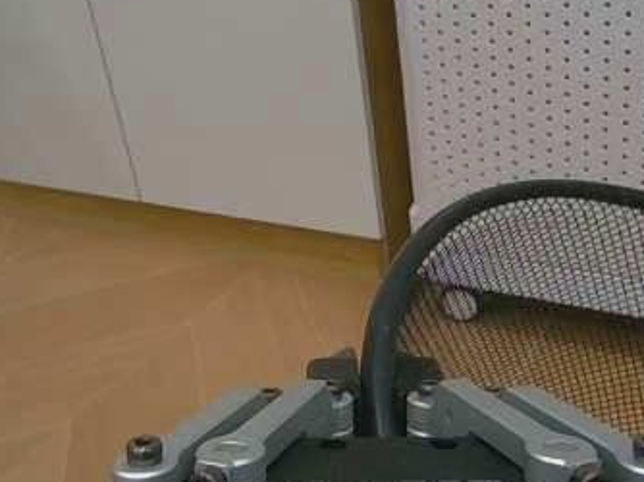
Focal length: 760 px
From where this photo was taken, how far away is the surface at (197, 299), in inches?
Somewhere near 39.2 in.

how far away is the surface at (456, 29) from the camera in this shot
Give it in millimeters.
697 mm, roughly.

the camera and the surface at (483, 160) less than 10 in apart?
nope

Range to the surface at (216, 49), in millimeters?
Looks like 896 mm.

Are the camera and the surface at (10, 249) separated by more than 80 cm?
yep

